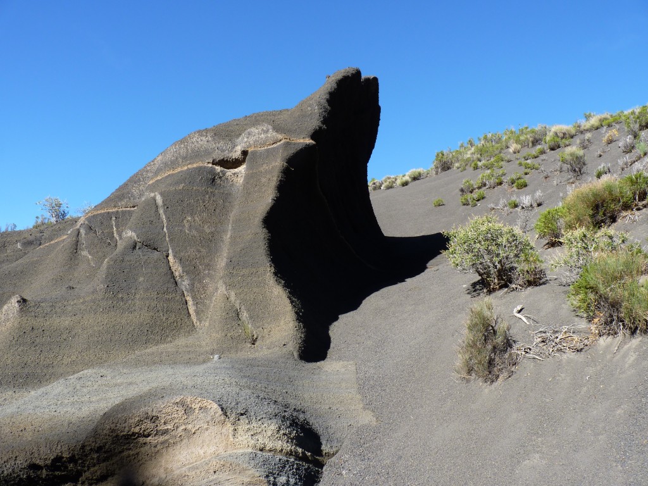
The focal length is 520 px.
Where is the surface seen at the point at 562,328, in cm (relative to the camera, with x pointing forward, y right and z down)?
(660, 304, 109)

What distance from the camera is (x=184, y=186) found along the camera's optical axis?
1138 centimetres

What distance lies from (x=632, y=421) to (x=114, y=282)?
336 inches

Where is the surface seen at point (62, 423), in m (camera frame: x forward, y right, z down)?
(6.15, -3.09, 2.13)

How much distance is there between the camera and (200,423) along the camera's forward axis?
5945 millimetres

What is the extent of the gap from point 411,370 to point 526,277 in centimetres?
269

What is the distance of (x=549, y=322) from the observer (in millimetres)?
7043

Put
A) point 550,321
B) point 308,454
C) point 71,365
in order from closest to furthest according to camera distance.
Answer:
point 308,454 < point 550,321 < point 71,365

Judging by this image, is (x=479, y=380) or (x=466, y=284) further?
(x=466, y=284)

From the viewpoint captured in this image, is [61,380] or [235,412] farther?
[61,380]

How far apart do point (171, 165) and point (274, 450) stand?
8.24 meters

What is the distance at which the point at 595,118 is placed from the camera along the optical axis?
27625 millimetres

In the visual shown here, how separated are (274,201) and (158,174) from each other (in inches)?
121

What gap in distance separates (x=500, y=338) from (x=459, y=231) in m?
3.72

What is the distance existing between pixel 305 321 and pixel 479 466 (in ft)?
15.6

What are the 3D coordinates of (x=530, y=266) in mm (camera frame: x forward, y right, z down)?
(8766, 3491, 390)

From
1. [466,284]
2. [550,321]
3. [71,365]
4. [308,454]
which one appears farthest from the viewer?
[466,284]

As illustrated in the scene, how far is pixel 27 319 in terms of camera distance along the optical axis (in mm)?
9062

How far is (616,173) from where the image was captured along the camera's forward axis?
54.5 ft

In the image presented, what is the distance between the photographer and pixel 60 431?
19.7 ft

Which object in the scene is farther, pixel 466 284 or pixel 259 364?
pixel 466 284

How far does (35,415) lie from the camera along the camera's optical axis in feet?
20.7

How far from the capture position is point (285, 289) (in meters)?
9.68
